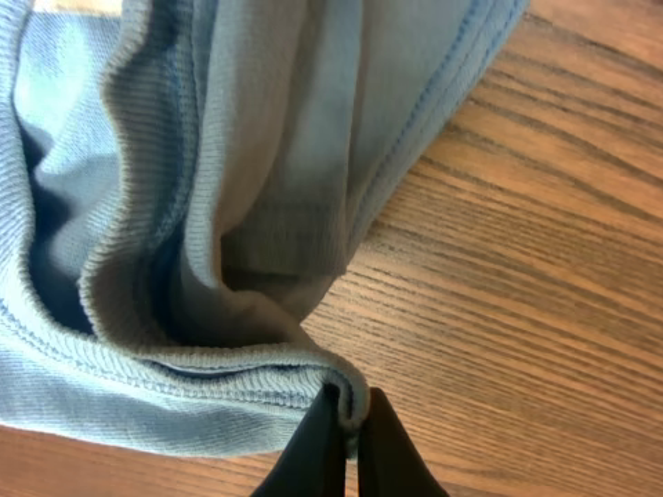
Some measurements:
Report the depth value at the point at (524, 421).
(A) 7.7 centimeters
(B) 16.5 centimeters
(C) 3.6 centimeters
(B) 16.5 centimeters
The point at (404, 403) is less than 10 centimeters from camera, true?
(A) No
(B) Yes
(A) No
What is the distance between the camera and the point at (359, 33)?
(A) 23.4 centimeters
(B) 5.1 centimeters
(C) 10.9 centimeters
(C) 10.9 centimeters
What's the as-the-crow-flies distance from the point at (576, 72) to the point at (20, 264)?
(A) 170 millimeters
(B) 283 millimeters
(A) 170 millimeters
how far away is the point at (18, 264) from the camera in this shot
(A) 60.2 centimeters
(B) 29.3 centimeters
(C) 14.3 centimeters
(C) 14.3 centimeters
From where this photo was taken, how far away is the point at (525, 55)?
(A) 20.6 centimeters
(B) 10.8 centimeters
(B) 10.8 centimeters
